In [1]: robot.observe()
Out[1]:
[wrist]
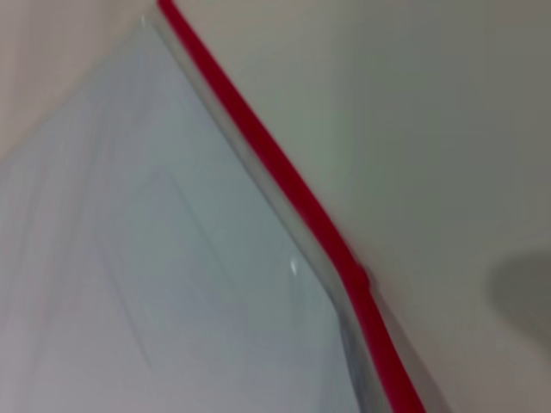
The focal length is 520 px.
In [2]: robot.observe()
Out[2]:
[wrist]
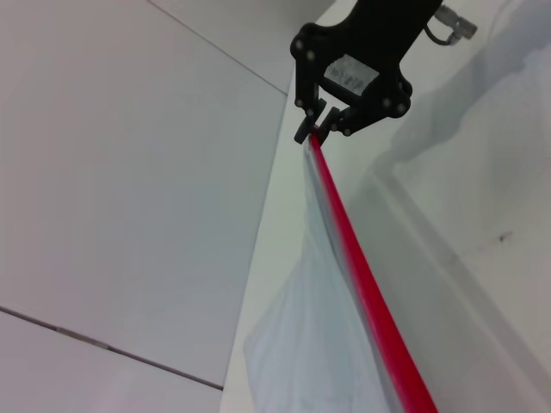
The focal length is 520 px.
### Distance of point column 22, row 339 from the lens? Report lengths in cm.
39.7cm.

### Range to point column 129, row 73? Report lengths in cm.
Roughly 53.7cm.

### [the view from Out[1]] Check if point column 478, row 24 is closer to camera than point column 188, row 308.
yes

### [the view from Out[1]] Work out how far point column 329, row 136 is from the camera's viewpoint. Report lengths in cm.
Looks like 23.5cm.

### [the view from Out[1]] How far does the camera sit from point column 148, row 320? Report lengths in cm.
Around 26.7cm.

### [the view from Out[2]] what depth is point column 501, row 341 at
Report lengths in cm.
24.1cm from the camera.

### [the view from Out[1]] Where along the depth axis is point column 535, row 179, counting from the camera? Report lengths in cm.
About 18.4cm.

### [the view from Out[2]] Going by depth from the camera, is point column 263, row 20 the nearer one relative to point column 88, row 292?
no

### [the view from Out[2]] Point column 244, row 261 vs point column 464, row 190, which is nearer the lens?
Point column 464, row 190 is closest.

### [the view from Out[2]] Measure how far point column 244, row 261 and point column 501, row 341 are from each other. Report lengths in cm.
They're about 32.6cm apart.

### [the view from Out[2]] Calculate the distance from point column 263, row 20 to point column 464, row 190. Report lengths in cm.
Estimated: 46.3cm.

